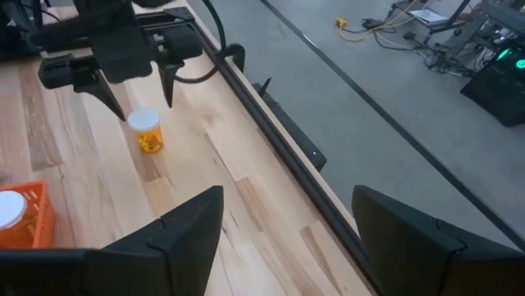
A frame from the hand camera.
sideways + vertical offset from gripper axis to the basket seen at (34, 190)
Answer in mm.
Move 294 millimetres left and 106 millimetres down.

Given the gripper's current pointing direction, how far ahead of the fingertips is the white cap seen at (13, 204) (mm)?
Roughly 157 millimetres ahead of the tips.

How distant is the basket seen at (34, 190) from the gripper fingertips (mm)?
Looks like 367 millimetres.

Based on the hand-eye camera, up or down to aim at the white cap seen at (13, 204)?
In the picture, down.

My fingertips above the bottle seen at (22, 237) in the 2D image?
Yes.

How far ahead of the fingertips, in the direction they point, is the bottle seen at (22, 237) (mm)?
The bottle seen at (22, 237): 174 millimetres.

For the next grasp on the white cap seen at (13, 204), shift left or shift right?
Left, no doubt.

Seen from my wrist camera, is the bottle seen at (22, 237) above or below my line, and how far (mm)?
You need 163 millimetres down.

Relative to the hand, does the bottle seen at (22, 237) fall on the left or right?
For the bottle seen at (22, 237), it's left.

